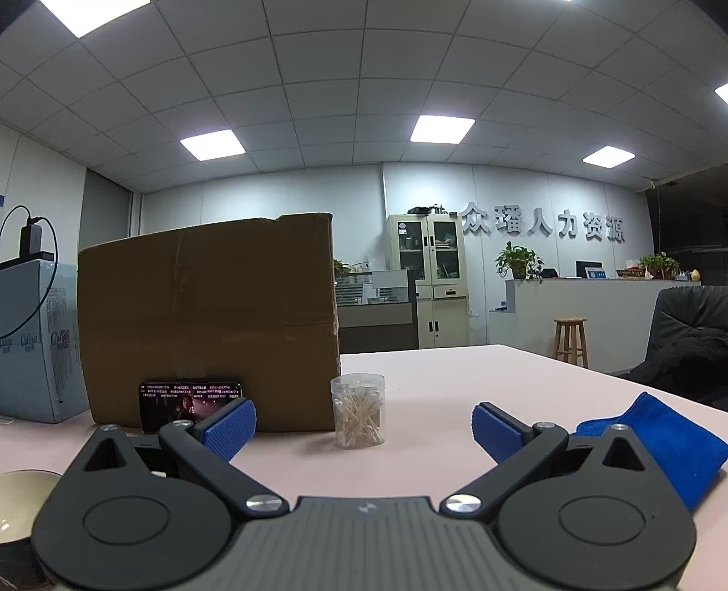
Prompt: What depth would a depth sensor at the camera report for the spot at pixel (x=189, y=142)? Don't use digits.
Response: ten feet

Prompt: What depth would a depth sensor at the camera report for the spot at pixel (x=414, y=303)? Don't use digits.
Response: eight feet

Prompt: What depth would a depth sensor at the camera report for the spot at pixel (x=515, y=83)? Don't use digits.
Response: seven feet

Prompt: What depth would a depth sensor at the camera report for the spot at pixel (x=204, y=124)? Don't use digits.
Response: nine feet

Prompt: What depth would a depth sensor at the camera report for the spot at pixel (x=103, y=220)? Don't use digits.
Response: eleven feet

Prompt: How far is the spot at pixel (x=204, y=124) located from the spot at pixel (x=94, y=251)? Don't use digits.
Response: ten feet

